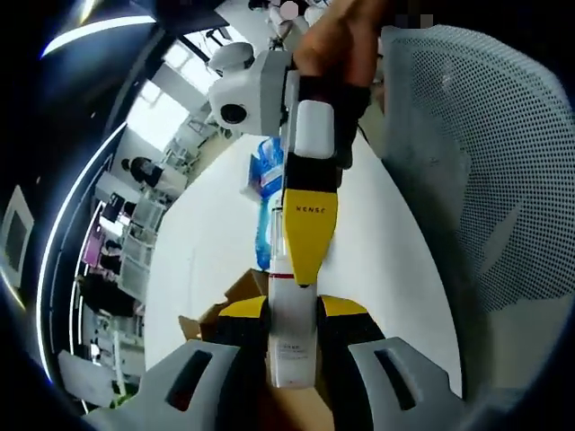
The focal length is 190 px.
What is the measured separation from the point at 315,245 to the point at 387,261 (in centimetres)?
17.5

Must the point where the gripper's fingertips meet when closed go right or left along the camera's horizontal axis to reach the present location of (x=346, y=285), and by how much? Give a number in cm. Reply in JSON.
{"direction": "right", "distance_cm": 7.2}

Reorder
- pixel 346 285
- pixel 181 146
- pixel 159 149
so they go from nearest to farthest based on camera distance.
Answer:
pixel 346 285
pixel 181 146
pixel 159 149

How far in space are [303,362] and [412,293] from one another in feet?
0.535

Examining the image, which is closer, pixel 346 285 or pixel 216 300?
pixel 346 285

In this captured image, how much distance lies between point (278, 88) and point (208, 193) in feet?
2.032

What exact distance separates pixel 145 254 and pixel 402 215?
2.895m

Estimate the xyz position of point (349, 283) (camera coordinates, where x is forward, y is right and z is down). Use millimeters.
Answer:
(233, 73, 92)

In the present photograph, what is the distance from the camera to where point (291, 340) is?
0.299ft

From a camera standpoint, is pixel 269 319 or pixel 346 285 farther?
pixel 346 285

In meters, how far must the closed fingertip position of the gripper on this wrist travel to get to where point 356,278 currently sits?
0.140

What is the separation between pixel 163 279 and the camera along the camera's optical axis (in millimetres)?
625

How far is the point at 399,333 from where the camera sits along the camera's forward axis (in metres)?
0.164

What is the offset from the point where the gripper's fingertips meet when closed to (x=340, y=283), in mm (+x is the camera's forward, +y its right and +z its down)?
(116, 66, 44)

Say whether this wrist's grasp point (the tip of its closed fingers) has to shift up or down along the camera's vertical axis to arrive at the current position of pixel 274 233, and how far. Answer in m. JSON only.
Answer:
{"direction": "up", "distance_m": 0.039}

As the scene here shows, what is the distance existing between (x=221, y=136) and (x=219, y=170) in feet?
5.926

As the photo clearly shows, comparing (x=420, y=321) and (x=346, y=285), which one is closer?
(x=420, y=321)

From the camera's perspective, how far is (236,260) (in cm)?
38.8

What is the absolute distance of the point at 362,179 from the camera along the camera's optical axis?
29.2 cm

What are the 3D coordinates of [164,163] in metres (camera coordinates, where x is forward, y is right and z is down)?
(3.431, -2.902, -1.122)

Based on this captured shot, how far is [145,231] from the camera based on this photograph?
7.963 ft

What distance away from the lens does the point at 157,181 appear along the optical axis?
9.020 feet

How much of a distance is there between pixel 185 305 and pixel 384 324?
519 mm

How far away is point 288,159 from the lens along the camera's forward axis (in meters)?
0.091

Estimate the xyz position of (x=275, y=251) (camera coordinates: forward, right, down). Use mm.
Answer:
(114, -12, 23)

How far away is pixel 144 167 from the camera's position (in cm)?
249.4

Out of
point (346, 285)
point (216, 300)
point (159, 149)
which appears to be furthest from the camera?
point (159, 149)
